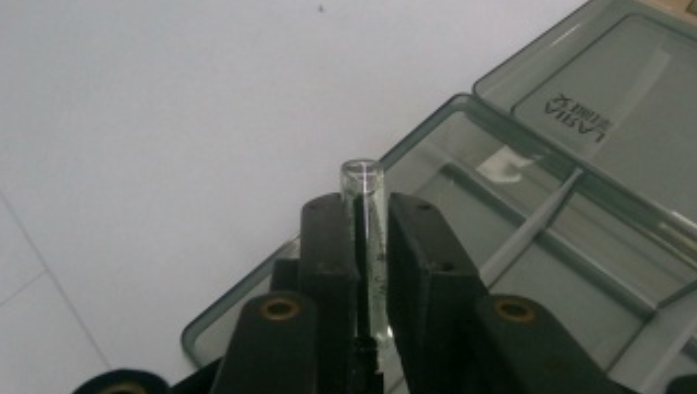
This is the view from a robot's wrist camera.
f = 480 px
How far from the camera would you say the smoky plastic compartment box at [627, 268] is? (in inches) 7.1 inches
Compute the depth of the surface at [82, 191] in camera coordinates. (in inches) 8.4 inches
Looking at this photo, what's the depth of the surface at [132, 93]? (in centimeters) 24.3 centimeters
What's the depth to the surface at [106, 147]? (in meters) 0.226 meters
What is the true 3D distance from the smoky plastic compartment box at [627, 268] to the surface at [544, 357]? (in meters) 0.142 meters
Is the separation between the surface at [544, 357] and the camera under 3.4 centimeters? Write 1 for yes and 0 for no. 0
